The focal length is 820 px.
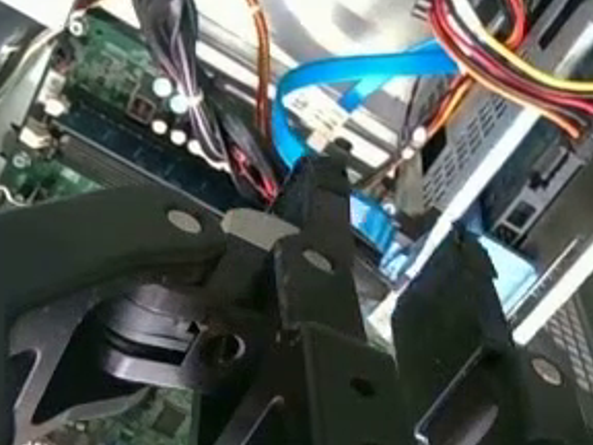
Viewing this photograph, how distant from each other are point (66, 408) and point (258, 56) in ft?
0.84

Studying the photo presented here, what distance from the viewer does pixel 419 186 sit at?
0.933 ft

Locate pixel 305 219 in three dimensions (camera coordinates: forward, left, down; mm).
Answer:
(131, -2, 0)

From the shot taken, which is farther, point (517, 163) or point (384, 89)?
point (384, 89)

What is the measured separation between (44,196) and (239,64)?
0.11m

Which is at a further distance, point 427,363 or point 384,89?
point 384,89

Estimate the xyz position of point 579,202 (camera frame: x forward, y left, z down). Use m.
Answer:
(0.223, -0.078, -0.005)

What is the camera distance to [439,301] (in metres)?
0.14

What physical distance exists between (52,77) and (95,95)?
0.064 feet

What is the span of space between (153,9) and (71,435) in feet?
0.94

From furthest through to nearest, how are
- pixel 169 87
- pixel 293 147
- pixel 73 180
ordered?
pixel 73 180 > pixel 169 87 > pixel 293 147

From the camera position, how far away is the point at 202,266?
0.361 ft

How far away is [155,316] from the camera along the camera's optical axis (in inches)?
4.17

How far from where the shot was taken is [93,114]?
363 mm

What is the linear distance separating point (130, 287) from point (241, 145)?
215 millimetres

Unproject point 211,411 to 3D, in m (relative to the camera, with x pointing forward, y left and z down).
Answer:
(0.108, 0.011, 0.025)

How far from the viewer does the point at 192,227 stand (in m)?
0.11

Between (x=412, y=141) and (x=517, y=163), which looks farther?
(x=412, y=141)

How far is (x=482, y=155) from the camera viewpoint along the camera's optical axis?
233 millimetres

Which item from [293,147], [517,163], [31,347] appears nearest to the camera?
[31,347]

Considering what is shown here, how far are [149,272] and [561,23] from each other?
18.7 cm

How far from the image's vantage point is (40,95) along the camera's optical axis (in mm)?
362

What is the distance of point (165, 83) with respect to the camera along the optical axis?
35.6cm
